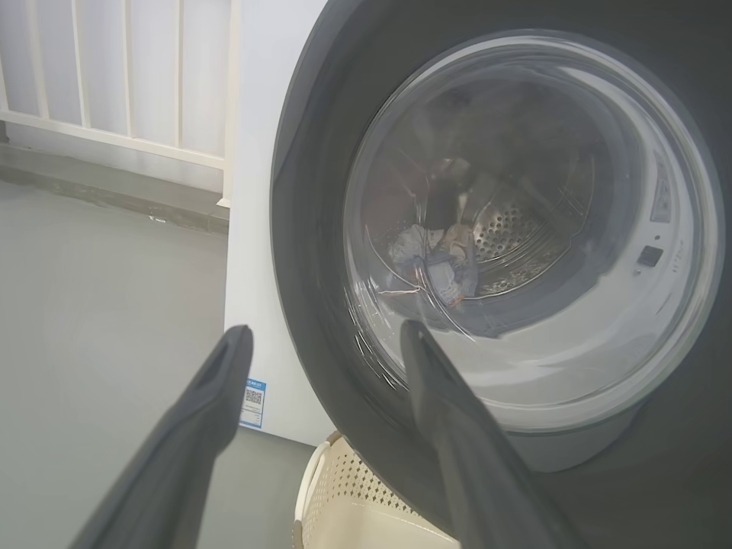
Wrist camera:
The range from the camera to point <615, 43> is 324 millimetres.
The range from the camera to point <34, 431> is 552 millimetres.
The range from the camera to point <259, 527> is 513 millimetres.
